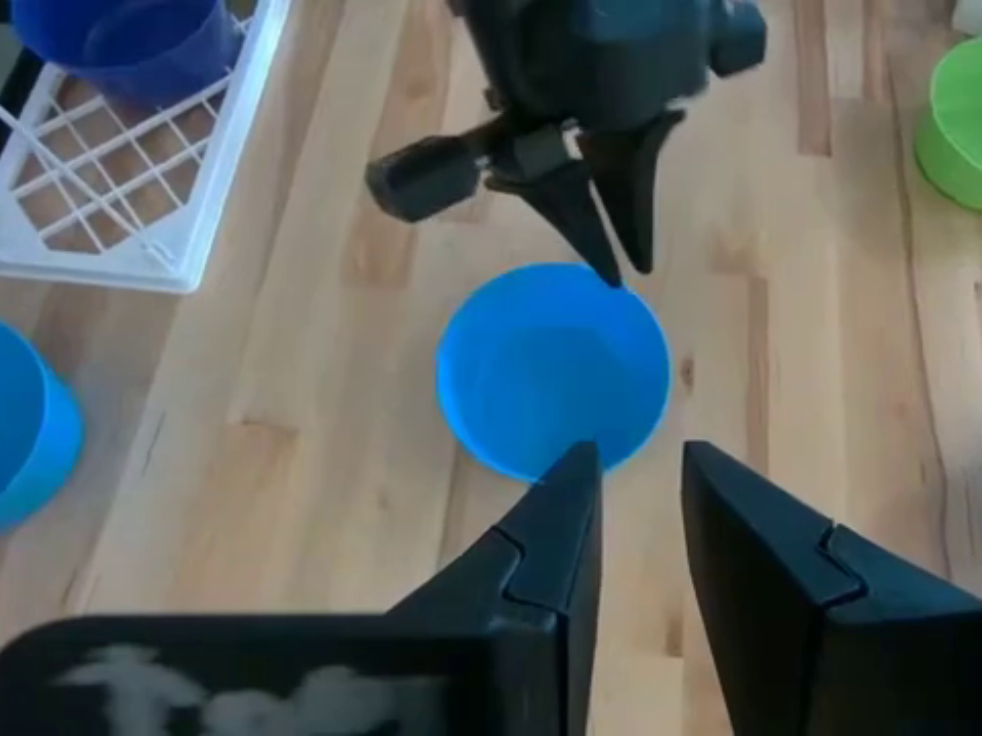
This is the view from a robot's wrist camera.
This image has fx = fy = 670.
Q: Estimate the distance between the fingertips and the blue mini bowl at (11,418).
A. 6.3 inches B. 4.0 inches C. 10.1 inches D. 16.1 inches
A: D
